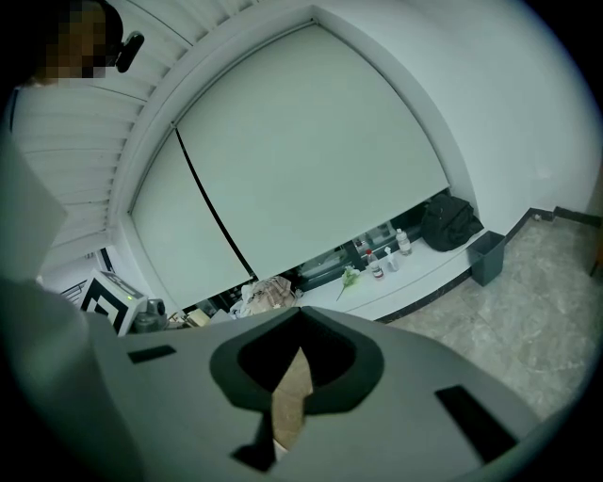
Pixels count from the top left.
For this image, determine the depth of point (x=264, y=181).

About 0.988 m from the camera.

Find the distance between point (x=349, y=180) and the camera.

That's 0.877 m.

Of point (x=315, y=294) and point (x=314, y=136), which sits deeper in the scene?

Probably point (x=315, y=294).

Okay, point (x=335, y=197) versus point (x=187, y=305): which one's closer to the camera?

It looks like point (x=335, y=197) is nearer.

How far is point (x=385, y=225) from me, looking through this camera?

About 1.221 m.

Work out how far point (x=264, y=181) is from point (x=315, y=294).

Around 0.983 m.

